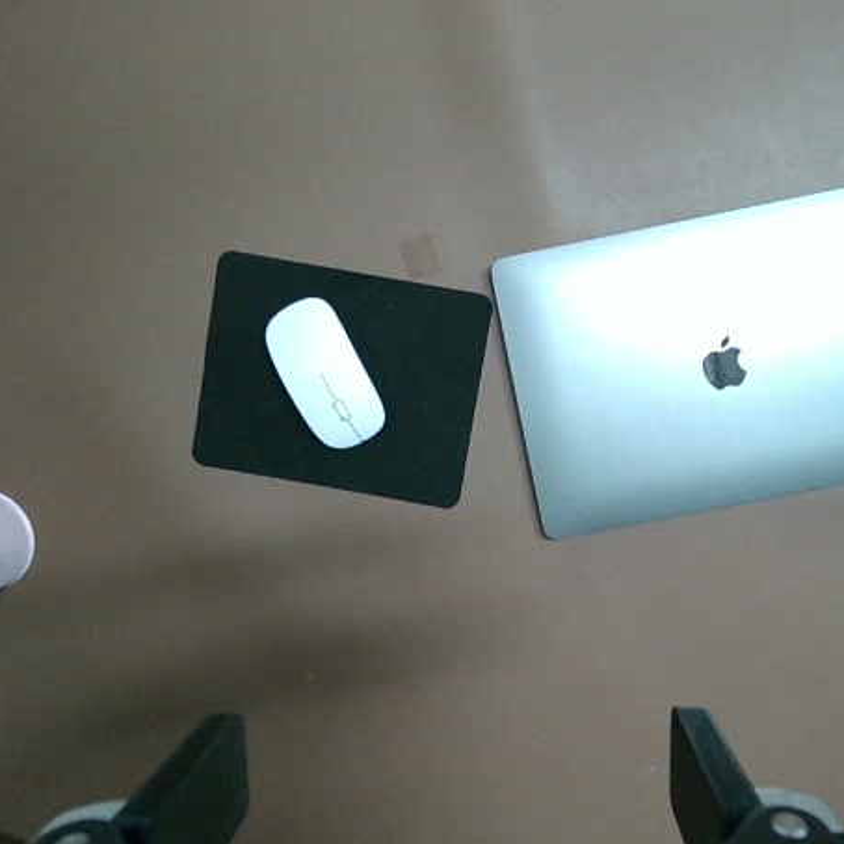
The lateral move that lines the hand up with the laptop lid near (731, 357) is 172 millimetres to the right.
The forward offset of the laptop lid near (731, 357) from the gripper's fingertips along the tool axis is 369 millimetres.
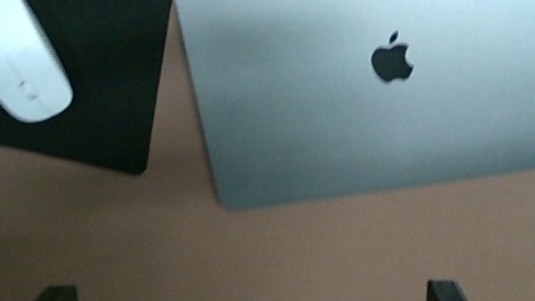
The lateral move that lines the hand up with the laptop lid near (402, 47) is 91 millimetres to the right.
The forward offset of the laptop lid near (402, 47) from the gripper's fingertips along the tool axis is 283 millimetres.
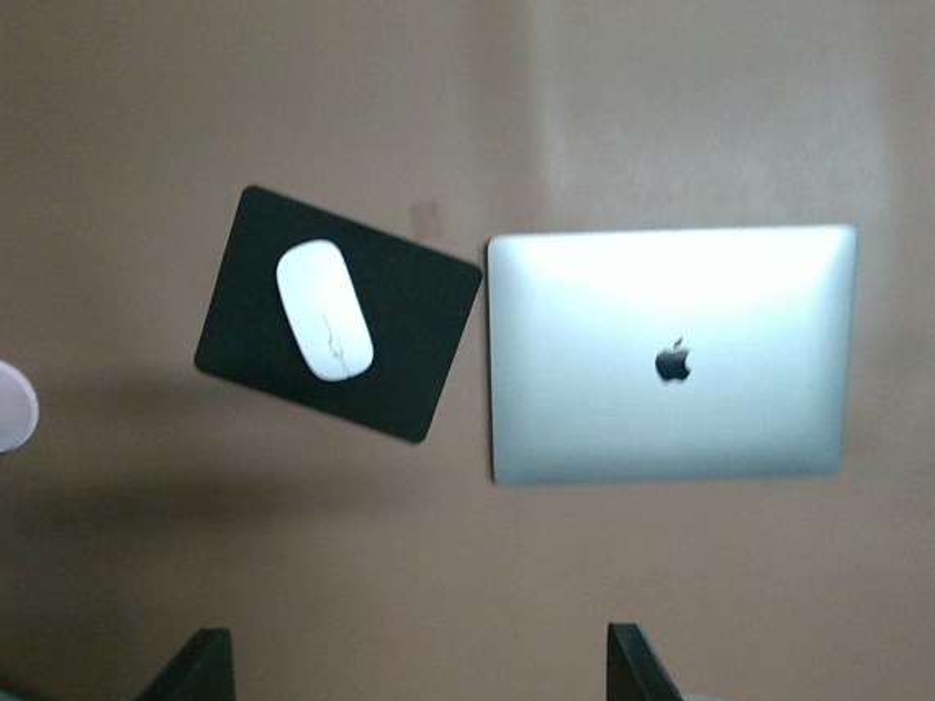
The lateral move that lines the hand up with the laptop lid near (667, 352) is 180 millimetres to the right.
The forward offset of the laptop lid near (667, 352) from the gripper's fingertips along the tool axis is 374 millimetres.
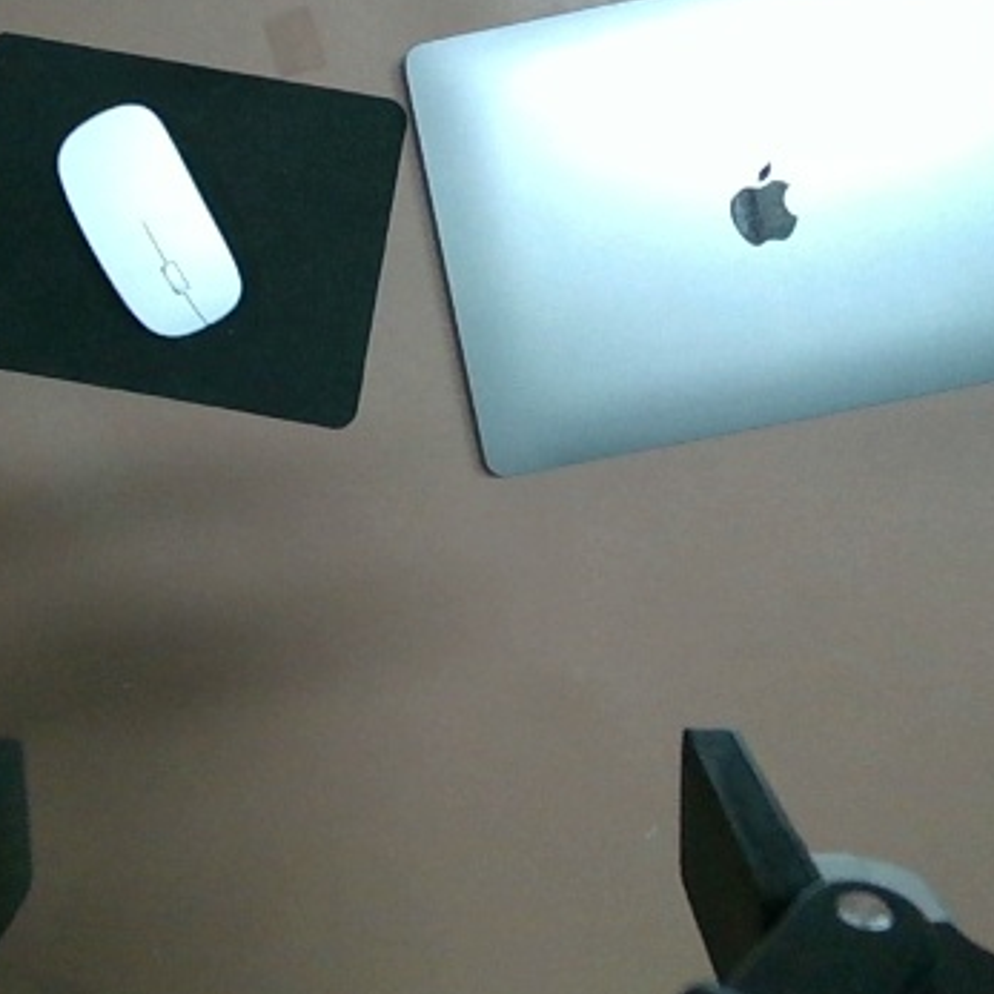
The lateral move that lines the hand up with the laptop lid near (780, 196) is 175 millimetres to the right.
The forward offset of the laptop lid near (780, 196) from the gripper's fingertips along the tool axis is 370 millimetres.
